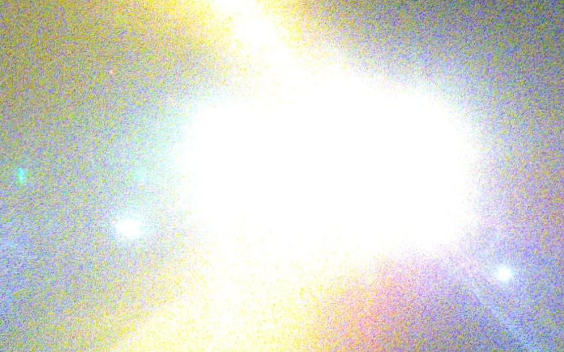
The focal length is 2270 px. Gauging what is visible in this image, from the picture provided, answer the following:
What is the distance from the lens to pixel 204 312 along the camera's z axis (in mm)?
24172

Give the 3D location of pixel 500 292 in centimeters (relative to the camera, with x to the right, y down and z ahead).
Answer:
(272, 145, 2808)

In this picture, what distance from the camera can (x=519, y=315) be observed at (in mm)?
23939

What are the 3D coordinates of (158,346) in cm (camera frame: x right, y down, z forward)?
(-104, 142, 1902)

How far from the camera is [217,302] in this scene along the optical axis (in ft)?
85.3

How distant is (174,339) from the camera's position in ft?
66.5

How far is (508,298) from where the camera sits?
2689 centimetres

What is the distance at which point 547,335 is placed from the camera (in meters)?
20.9

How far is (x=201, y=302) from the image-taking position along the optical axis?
25.9 meters

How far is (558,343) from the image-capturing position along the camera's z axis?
65.0ft

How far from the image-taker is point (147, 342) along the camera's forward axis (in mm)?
20579
